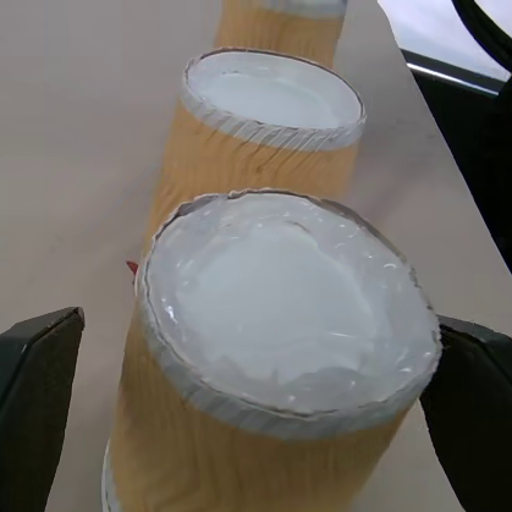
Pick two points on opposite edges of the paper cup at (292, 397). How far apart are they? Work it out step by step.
True size: about 4.7 cm
Edge pixels: (122, 369), (403, 416)
Apparent size = sqrt((403 - 122)^2 + (416 - 369)^2) = 285 px
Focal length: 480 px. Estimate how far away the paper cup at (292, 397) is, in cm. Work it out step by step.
Distance from the camera = focal length * true size / apparent size = 480 * 4.7 / 285 = 7.9 cm
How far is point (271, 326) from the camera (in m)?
0.075
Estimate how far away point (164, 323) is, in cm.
7.3
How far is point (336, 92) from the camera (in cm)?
14.1
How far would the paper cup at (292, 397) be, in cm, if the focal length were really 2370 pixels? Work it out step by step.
Distance from the camera = focal length * true size / apparent size = 2370 * 4.7 / 285 = 39.1 cm
